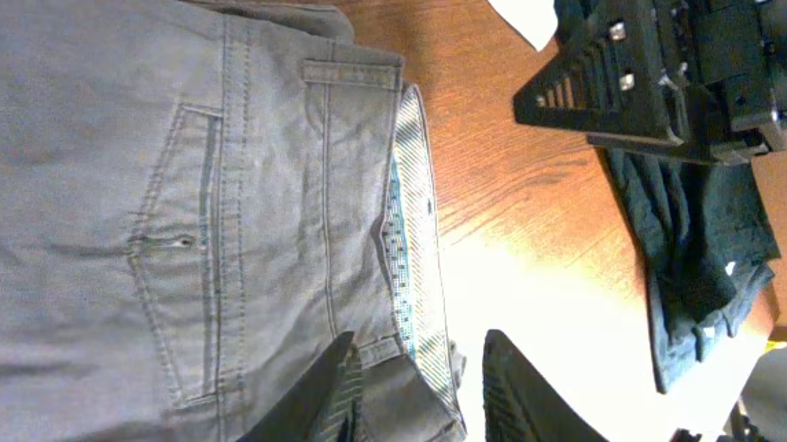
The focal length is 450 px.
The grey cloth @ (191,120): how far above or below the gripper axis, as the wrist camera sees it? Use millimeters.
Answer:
up: 12 millimeters
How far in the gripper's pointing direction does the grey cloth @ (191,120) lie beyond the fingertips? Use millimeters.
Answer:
133 millimeters
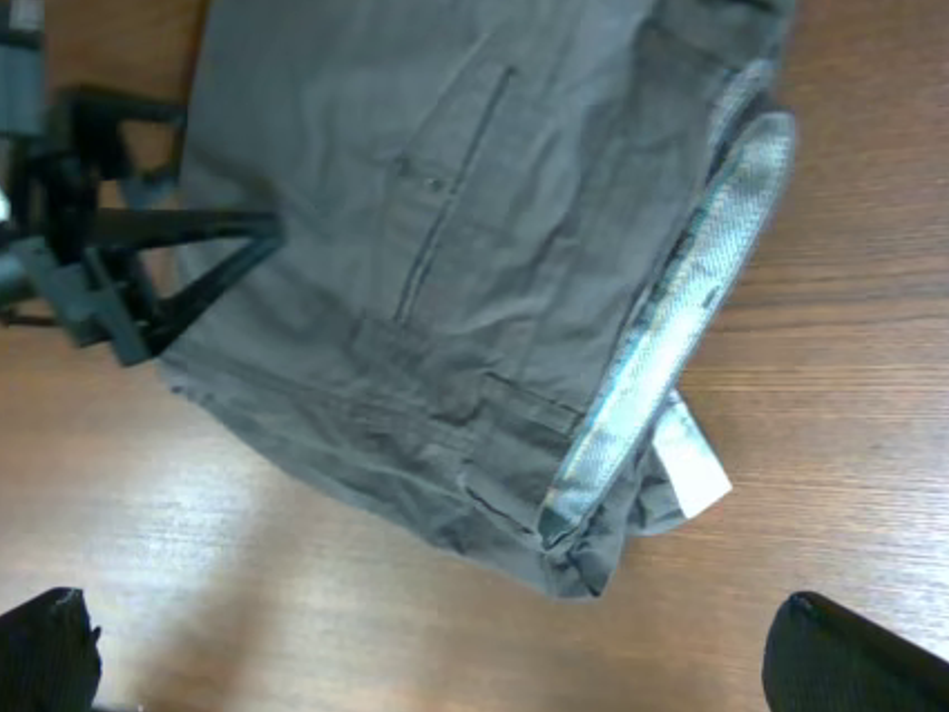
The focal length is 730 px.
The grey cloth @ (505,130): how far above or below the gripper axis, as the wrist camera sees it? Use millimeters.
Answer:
up: 31 millimeters
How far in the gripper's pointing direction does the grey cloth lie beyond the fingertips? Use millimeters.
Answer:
267 millimeters
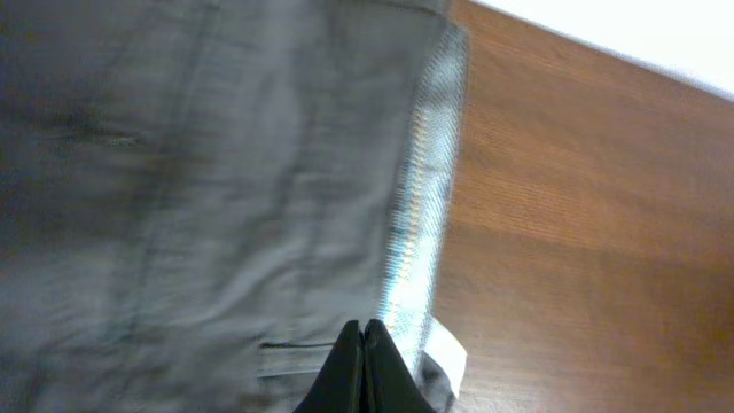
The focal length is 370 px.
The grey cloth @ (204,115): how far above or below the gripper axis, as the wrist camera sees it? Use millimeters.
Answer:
up: 32 millimeters
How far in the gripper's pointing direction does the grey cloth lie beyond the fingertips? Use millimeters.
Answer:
117 millimeters
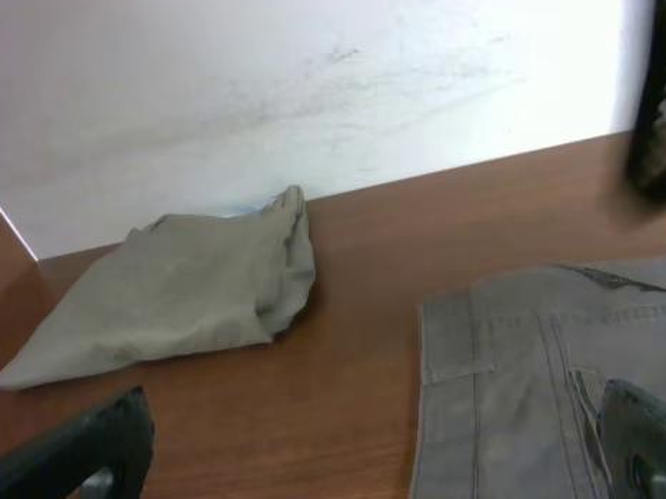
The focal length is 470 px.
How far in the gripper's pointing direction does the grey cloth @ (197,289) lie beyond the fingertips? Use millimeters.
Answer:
320 millimeters
